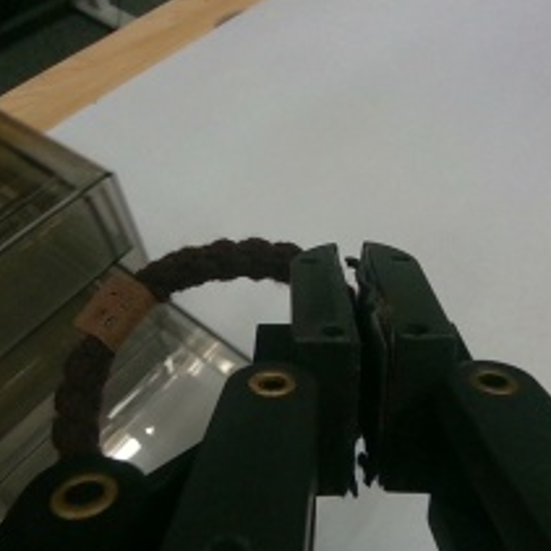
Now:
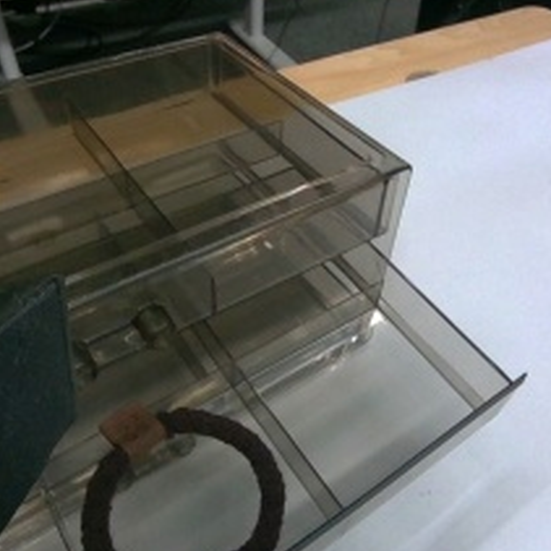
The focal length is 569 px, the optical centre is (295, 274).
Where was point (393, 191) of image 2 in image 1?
[106, 203]
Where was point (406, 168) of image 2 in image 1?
[105, 176]
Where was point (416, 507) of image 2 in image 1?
hidden
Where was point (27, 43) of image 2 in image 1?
out of view
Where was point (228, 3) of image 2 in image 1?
out of view
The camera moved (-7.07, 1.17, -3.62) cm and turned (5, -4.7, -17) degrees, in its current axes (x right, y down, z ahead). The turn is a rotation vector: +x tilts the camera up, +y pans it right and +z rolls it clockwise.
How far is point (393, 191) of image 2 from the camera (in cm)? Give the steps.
In image 1: (106, 203)
Lens distortion: small
Corrected for the turn = (106, 203) rotated by (-5, 4.7, 17) degrees = (178, 210)
Parallax in x = 178 - 393 = -215 px
Pixels from centre = 178 - 295 = -117 px
Depth = (focal length * move right - pixels from centre * move ahead) / parallax = (569 * (-7.07) - (-117) * (-3.62)) / (-215) = (-4022.83 - 423.54) / (-215) = -4446.37 / (-215) = 20.7 cm
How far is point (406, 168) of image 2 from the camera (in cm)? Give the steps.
In image 1: (105, 176)
Lens distortion: small
Corrected for the turn = (105, 176) rotated by (-5, 4.7, 17) degrees = (185, 185)
Parallax in x = 185 - 406 = -221 px
Pixels from centre = 185 - 295 = -110 px
Depth = (focal length * move right - pixels from centre * move ahead) / parallax = (569 * (-7.07) - (-110) * (-3.62)) / (-221) = (-4022.83 - 398.2) / (-221) = -4421.03 / (-221) = 20.0 cm
